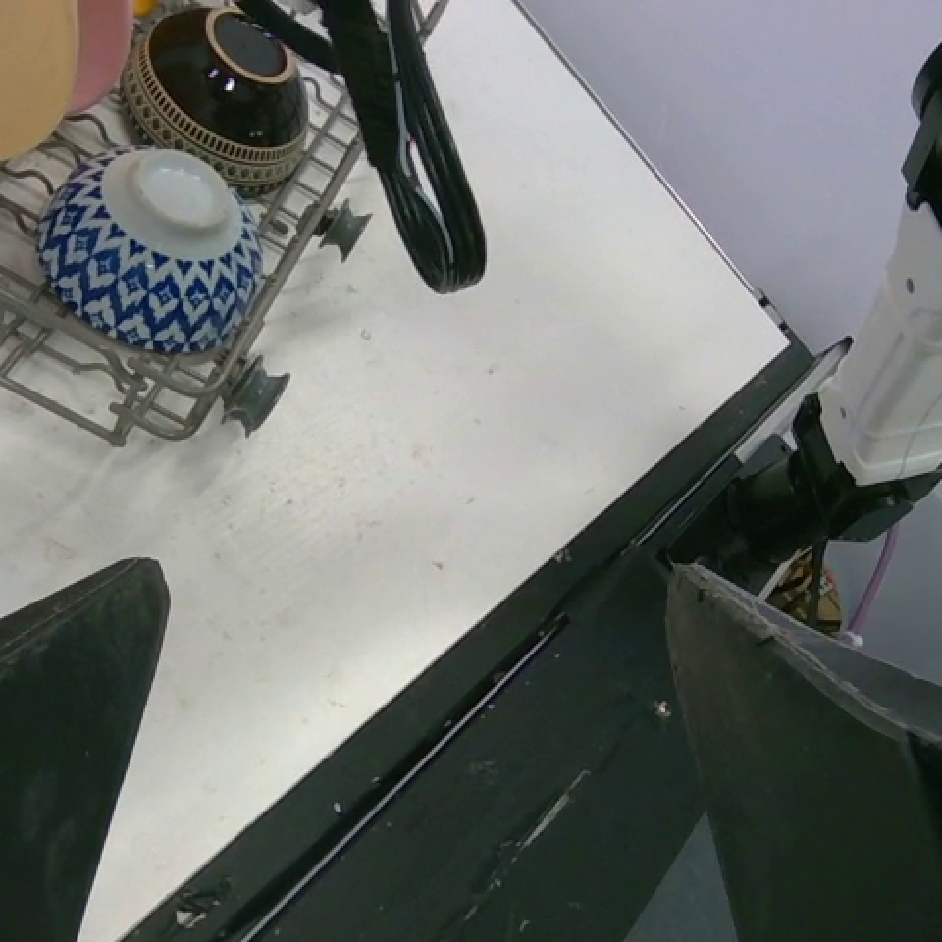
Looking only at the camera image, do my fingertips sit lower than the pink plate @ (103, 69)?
Yes.
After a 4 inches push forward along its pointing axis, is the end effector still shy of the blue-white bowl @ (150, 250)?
Yes
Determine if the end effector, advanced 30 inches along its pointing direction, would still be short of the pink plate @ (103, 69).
No
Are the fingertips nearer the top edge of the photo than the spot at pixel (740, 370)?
No.
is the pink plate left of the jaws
Yes
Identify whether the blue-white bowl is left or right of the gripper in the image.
That's left.
